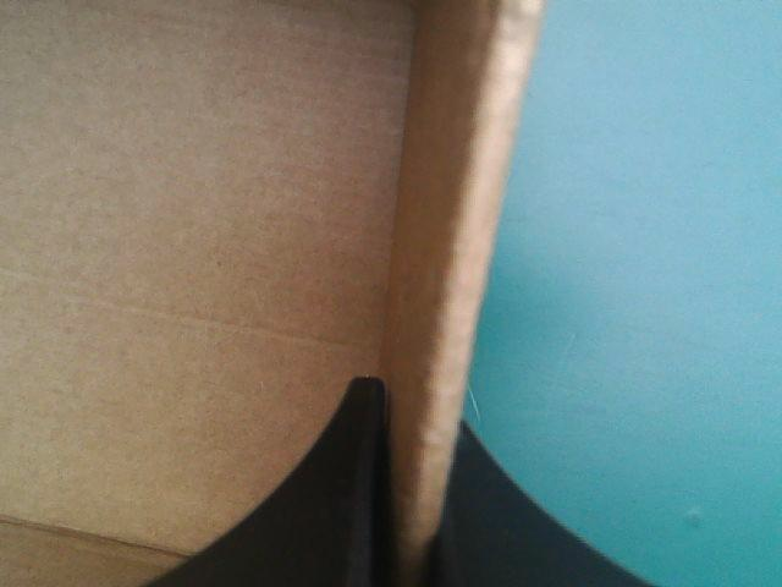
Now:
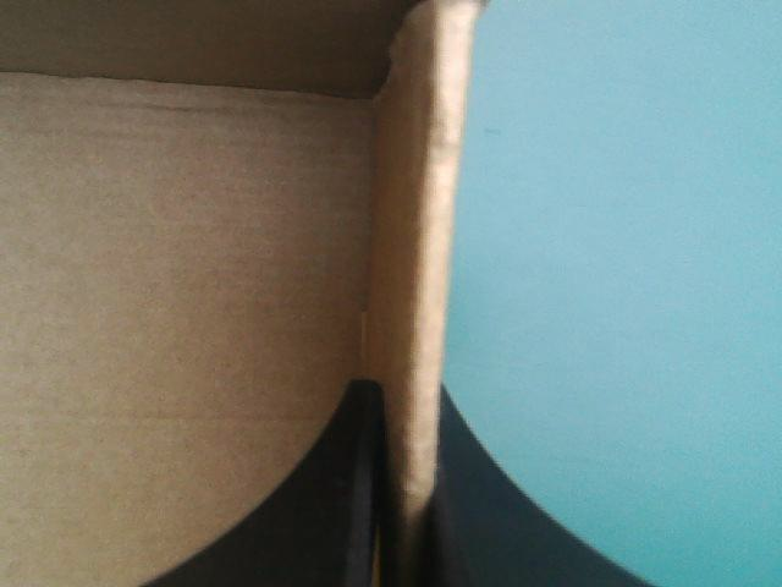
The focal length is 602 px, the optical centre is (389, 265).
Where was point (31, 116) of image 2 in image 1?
out of view
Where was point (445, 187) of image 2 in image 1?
moved
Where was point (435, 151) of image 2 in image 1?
moved
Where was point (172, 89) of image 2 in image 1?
out of view
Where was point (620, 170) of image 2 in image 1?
out of view
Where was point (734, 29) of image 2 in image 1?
out of view
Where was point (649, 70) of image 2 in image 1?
out of view
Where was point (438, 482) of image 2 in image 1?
on the gripper
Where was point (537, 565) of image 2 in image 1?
on the gripper
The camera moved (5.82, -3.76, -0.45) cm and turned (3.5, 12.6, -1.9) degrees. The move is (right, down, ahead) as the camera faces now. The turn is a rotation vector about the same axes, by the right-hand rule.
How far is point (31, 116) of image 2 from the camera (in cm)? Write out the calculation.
Same point in image 1: out of view, so can't triangulate
Estimated depth ≈ 16.4 cm
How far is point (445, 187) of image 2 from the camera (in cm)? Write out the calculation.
Same point in image 1: it moved, so can't triangulate
Estimated depth ≈ 8.1 cm
